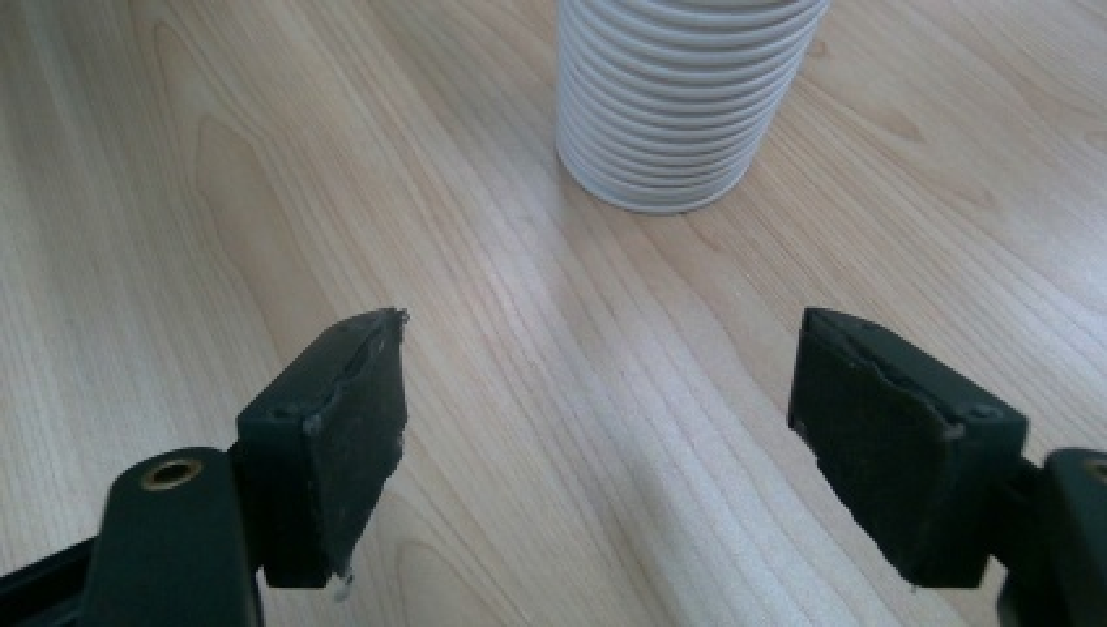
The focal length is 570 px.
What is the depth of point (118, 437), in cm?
16.4
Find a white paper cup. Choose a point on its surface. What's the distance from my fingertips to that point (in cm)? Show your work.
Where the fingertips would meet: at (597, 346), depth ≈ 11.2 cm
White paper cup: at (677, 69), depth ≈ 13.8 cm
Forward = object depth - fingertip depth = 13.8 - 11.2 = 2.6 cm
Right of the fingertips ≈ 2.2 cm
Down from the fingertips ≈ -6.6 cm
Distance = sqrt(forward^2 + right^2 + down^2) = sqrt(2.6^2 + 2.2^2 + (-6.6)^2) = 7.4 cm
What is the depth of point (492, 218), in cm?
19.4
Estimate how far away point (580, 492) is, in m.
0.158
